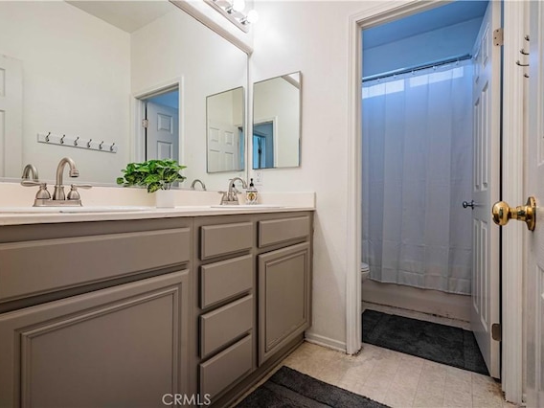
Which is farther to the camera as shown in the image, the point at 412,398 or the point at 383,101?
the point at 383,101

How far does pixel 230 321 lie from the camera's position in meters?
1.25

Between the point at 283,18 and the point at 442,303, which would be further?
the point at 442,303

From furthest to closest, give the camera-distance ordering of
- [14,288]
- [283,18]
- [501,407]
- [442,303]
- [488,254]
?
[442,303]
[283,18]
[488,254]
[501,407]
[14,288]

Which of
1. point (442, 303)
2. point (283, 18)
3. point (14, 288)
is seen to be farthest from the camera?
point (442, 303)

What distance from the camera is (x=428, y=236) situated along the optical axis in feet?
8.16

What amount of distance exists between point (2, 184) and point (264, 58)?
1749 mm

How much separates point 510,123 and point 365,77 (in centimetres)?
165

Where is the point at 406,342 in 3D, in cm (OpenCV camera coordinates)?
(87, 90, 196)

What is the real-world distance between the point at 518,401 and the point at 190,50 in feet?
8.27

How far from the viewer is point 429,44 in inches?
101

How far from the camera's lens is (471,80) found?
2.29 metres

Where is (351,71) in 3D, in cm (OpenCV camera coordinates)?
(47, -79, 179)

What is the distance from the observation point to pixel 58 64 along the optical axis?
1.27 meters

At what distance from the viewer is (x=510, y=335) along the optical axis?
4.55 feet

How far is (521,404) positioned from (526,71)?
4.83 feet

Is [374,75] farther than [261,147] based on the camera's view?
Yes

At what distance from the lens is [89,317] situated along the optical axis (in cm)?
78

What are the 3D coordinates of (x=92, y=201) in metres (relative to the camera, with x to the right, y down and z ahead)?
(-0.80, -0.01, 1.31)

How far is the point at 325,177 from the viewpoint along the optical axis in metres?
1.90

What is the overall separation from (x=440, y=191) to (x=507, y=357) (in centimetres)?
135

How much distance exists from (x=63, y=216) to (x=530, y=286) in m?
1.06

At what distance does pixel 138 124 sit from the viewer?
1.57 metres
